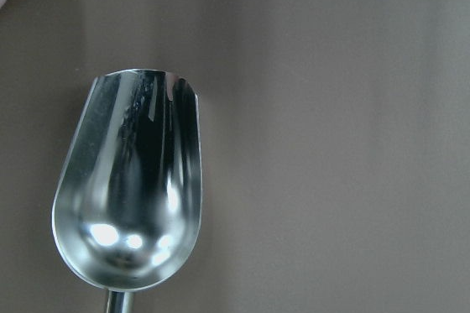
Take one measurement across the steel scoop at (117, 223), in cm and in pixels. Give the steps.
Real size ≈ 9.5 cm
Edge pixels: (52, 223), (200, 223)
Size in the image = 200 - 52 = 148 px
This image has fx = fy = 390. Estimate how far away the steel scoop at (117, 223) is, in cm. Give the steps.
Depth = focal length × real size / size in the image = 390 × 9.5 / 148 = 25.0 cm
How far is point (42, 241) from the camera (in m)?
0.30
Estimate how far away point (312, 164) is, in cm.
28.1
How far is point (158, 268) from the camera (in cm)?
26.0
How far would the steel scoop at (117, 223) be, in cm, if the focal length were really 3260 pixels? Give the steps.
Depth = focal length × real size / size in the image = 3260 × 9.5 / 148 = 209.3 cm
